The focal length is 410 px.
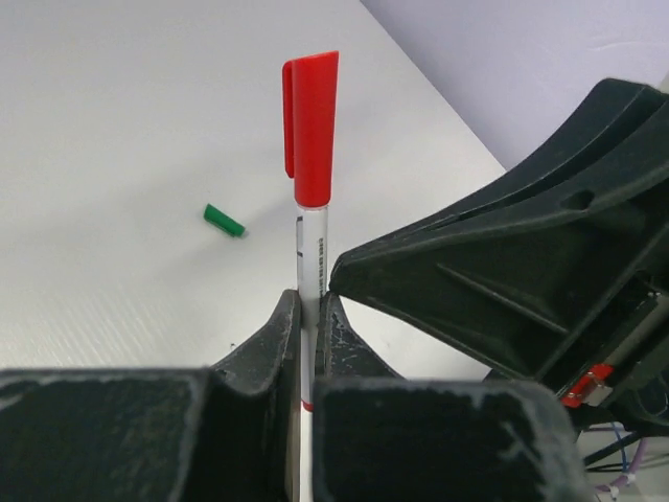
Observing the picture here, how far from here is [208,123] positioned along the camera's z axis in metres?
0.44

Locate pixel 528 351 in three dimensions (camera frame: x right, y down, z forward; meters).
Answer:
(0.067, 0.033, 0.139)

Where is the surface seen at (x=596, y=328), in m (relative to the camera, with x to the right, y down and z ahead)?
(0.084, 0.024, 0.130)

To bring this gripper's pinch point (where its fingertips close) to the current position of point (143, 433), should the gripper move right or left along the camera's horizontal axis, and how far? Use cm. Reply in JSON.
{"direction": "left", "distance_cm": 1.7}

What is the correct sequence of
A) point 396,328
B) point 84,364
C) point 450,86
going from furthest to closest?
point 450,86
point 396,328
point 84,364

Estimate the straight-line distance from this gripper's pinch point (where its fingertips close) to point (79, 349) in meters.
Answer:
0.24

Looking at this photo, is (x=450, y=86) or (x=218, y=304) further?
(x=450, y=86)

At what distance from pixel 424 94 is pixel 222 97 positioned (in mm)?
352

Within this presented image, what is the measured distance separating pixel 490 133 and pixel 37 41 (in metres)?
0.63

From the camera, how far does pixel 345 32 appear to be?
25.75 inches

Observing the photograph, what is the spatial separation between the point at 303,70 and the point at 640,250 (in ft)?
0.35

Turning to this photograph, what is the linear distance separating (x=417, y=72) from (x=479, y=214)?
2.099 ft

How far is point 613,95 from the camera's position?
5.52 inches

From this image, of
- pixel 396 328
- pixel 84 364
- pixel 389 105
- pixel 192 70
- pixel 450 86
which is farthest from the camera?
pixel 450 86

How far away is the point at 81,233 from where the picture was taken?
330 mm

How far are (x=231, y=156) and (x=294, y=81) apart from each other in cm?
35.3

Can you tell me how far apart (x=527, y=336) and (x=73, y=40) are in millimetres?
500

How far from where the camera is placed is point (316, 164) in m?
0.11

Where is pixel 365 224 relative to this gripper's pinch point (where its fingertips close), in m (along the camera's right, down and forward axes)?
(0.036, -0.053, 0.322)

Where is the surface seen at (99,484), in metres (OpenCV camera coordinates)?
(-0.017, 0.017, 0.029)

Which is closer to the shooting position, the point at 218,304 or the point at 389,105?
the point at 218,304

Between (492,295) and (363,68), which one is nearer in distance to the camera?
(492,295)

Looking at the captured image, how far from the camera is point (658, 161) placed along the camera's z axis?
0.11 metres

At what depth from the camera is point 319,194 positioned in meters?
0.12

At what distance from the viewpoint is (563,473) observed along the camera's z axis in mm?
30

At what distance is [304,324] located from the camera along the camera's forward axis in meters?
0.14

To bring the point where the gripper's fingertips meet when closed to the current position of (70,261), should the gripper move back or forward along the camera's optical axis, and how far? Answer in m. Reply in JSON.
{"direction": "forward", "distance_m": 0.167}
